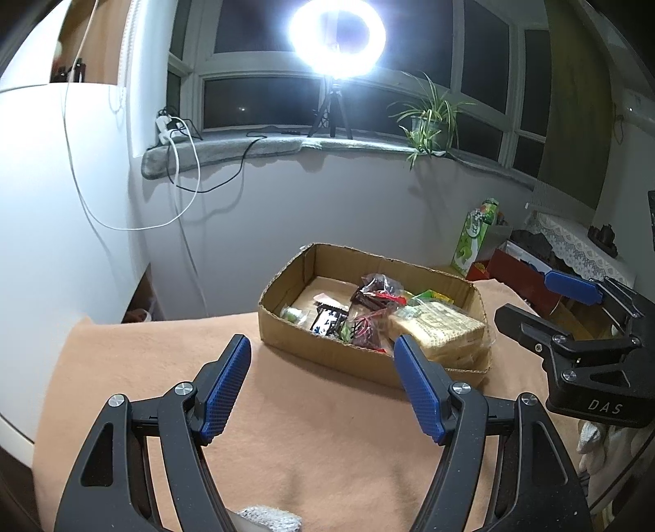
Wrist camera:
What's the distance from my viewpoint to the point at (411,346), in inches? Digits only. -> 4.0
Quick check: how far is the peach-covered desk at (286,409) from the point at (321,342), in inches? Digits only. It may not be in the frame, in which case answer absent. -> 3.1
